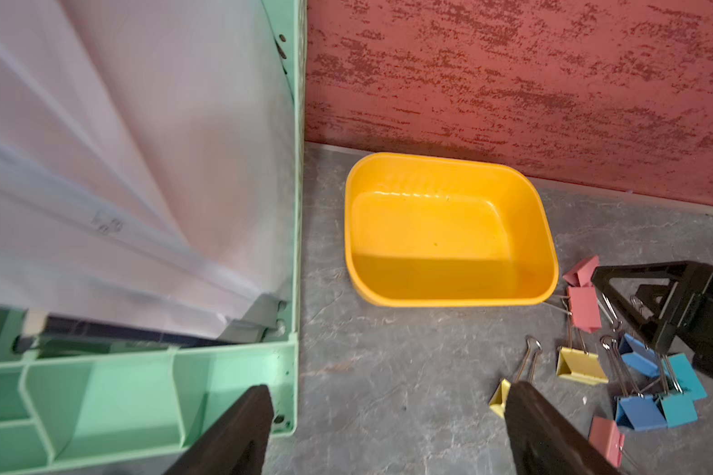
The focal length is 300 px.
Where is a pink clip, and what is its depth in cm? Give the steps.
Position in the image: (577, 277)
Endpoints: (570, 285), (598, 262)
Size in the image = sqrt((598 - 570)^2 + (285 - 262)^2) = 36 px
Physical size: about 4.7 cm
Depth = focal length * physical size / size in the image = 300 * 4.7 / 36 = 39.2 cm
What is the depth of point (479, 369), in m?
0.346
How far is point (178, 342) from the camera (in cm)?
19.8
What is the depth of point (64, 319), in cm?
12.9
